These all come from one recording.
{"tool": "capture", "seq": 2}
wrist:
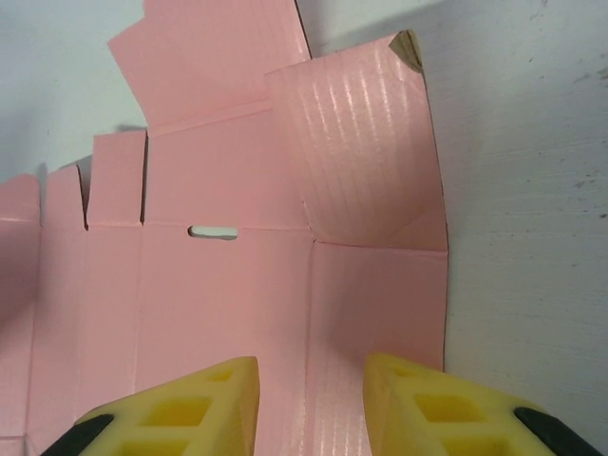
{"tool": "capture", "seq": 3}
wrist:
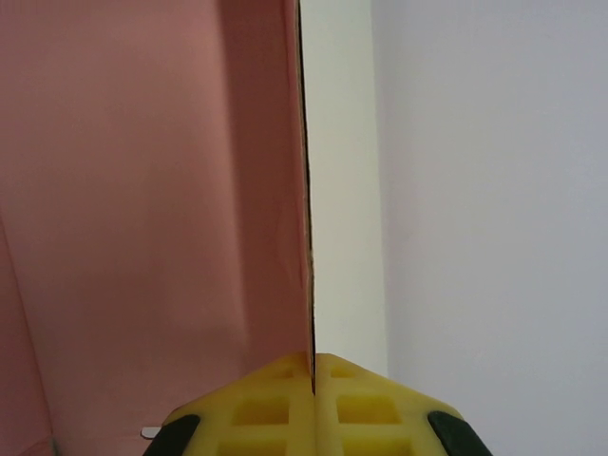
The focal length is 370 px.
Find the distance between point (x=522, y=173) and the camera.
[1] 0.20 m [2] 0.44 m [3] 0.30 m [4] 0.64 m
2

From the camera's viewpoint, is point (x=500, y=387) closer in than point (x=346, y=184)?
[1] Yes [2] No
2

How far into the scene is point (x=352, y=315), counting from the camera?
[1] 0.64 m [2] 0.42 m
2

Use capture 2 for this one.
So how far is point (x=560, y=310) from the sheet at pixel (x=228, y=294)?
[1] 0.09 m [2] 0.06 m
1

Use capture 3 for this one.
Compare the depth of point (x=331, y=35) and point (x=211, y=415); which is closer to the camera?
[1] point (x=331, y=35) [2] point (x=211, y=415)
2

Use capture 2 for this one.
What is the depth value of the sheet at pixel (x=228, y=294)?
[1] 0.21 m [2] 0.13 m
2

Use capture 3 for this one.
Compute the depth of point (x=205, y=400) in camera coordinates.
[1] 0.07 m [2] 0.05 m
1

